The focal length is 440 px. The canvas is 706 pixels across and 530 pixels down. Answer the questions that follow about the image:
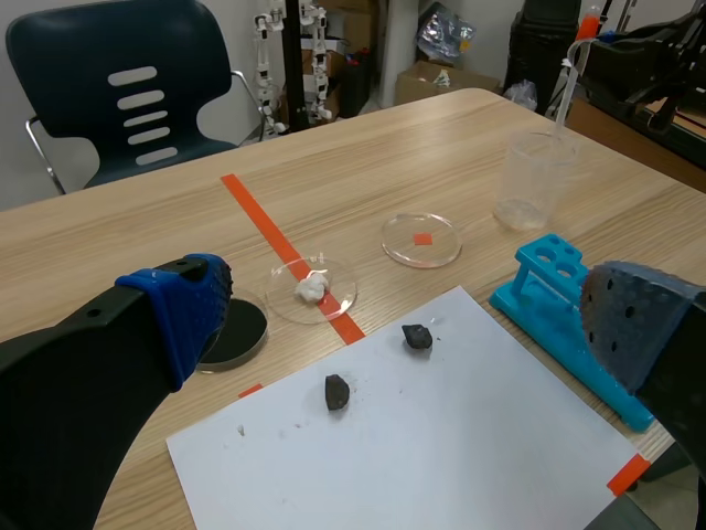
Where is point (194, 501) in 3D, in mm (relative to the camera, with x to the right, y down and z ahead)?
(-112, 159, 298)

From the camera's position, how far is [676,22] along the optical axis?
0.333 metres

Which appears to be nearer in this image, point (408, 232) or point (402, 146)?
point (408, 232)

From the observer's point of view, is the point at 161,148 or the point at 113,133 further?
the point at 161,148

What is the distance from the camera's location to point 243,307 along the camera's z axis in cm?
41.7

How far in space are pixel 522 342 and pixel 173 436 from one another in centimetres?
31.0

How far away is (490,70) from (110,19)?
1.968 m

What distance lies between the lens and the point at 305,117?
6.556 ft

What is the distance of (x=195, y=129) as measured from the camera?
1177mm

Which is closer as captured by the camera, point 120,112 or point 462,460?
point 462,460

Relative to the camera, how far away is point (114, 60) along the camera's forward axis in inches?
36.74

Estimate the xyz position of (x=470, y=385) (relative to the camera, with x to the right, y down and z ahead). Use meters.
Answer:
(0.097, 0.096, 0.369)

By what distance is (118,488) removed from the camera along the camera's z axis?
30.3 centimetres

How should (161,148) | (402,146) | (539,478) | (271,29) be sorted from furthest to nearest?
1. (271,29)
2. (161,148)
3. (402,146)
4. (539,478)

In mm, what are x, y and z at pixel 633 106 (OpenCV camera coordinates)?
(218, -131, 338)

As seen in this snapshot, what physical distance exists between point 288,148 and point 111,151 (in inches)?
26.45

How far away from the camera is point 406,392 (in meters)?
0.363

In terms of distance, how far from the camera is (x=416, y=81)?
207.8 cm

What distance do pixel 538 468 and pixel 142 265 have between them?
41.8 centimetres

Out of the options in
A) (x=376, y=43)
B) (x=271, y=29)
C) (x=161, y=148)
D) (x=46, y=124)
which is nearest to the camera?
(x=46, y=124)

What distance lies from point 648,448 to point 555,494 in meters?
0.092

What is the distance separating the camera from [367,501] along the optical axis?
0.989 feet

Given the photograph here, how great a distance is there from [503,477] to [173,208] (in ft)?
1.502
